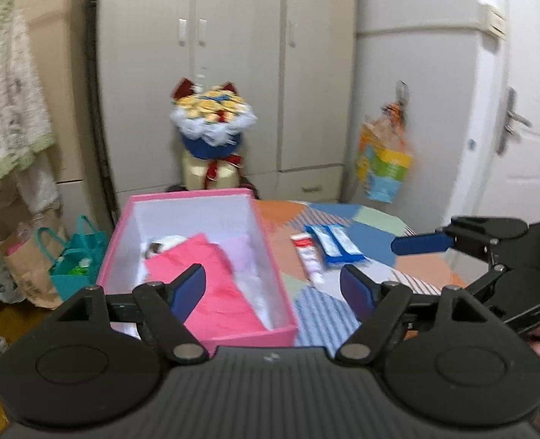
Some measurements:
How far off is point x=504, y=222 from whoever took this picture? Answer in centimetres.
18.5cm.

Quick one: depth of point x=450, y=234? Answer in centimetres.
21.5cm.

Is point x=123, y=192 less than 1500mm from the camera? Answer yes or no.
Yes.

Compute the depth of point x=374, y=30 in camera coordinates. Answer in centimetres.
96.1cm.

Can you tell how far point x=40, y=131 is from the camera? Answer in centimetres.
76.7cm.

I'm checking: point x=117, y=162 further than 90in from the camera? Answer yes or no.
No.

